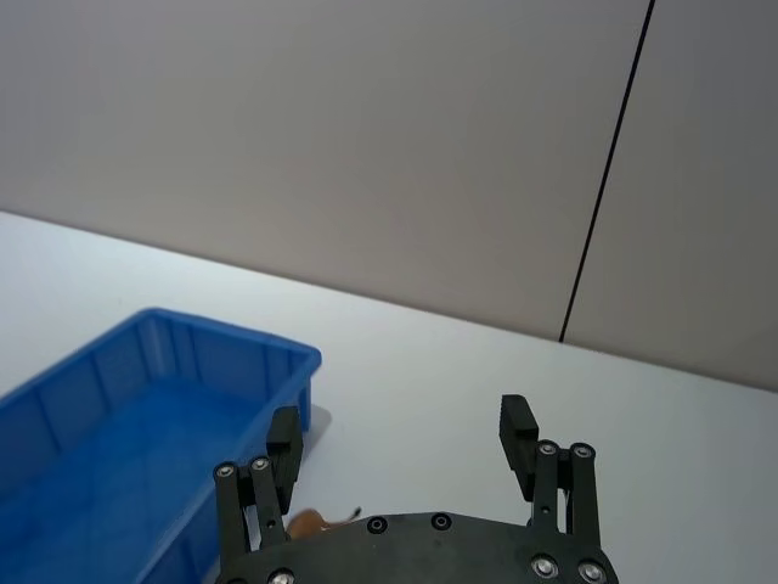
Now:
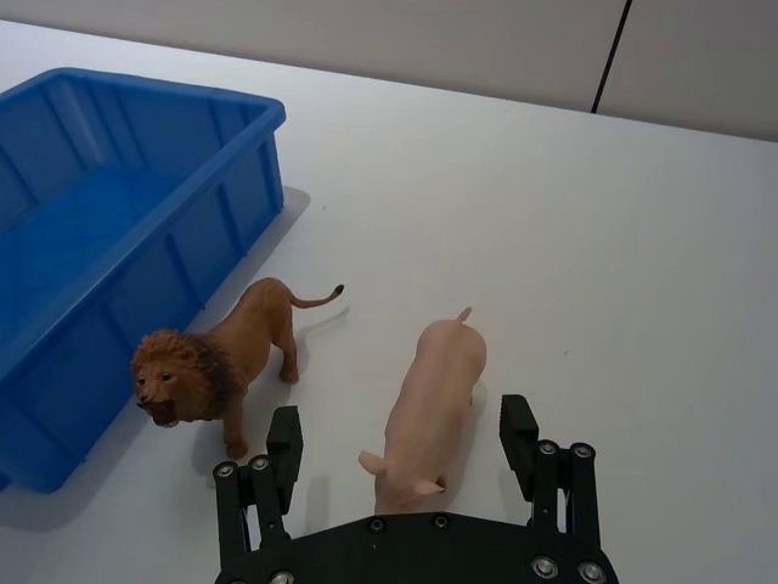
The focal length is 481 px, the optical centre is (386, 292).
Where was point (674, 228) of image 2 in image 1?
[627, 457]
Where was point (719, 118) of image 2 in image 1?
[660, 354]
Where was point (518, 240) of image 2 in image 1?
[501, 465]
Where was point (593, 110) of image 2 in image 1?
[561, 338]
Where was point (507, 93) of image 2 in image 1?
[492, 320]
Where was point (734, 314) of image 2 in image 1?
[678, 545]
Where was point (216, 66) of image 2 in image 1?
[256, 282]
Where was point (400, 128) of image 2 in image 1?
[405, 351]
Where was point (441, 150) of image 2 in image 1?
[439, 374]
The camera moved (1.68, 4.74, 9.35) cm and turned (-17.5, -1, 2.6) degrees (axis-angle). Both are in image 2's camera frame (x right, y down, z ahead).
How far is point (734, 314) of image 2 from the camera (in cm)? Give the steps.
Match in image 1: (678, 545)
Lens distortion: small
Without the rotation = (678, 545) rotated by (17.5, 1, -2.6) degrees = (667, 369)
Disparity in x = 667 - 734 = -67 px
Pixels from centre = 667 - 386 = 281 px
Depth = (focal length × move right - pixels from centre × move ahead) / disparity = (481 × 1.68 - 281 × 9.35) / (-67) = (808.08 - 2627.35) / (-67) = -1819.27 / (-67) = 27.2 cm
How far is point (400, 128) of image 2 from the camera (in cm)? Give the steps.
Match in image 1: (405, 351)
Lens distortion: small
Without the rotation = (405, 351) rotated by (17.5, 1, -2.6) degrees = (413, 202)
Disparity in y = 202 - 128 = 74 px
Pixels from centre = 202 - 292 = -90 px
Depth = (focal length × move down - pixels from centre × move ahead) / disparity = (481 × 4.74 - (-90) × 9.35) / 74 = (2279.94 - (-841.5)) / 74 = 3121.44 / 74 = 42.2 cm
